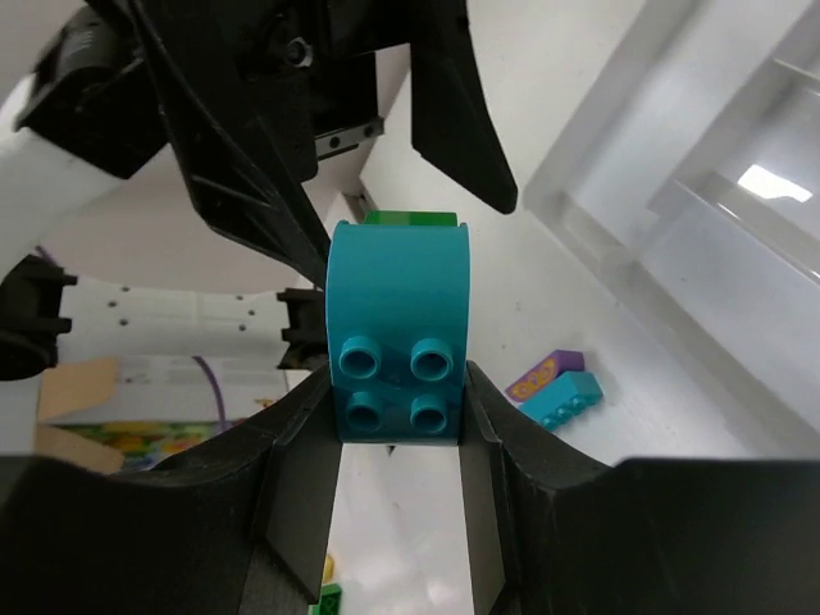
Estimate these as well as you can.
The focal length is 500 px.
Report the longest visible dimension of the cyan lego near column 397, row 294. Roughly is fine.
~5 cm
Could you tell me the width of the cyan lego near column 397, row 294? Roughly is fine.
~3 cm
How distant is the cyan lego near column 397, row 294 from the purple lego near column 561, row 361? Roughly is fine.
~30 cm
